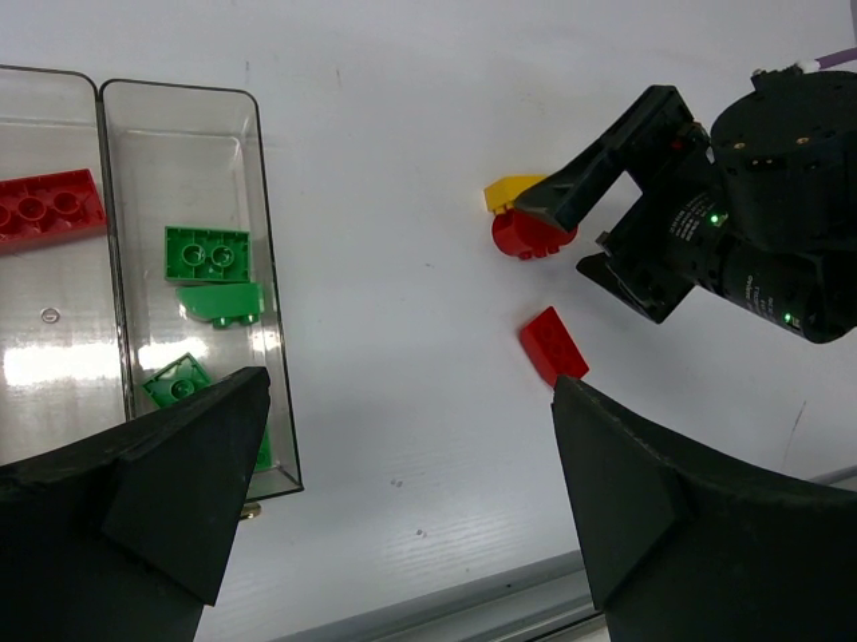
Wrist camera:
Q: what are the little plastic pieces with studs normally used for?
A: they're normally snapped together to build things for play.
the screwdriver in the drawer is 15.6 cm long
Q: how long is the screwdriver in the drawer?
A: the screwdriver in the drawer is 15.6 cm long.
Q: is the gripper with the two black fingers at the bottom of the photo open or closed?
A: it's open
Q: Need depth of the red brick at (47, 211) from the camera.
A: 27.9 cm
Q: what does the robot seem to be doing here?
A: it looks like toy bricks are being sorted by colour into clear bins.
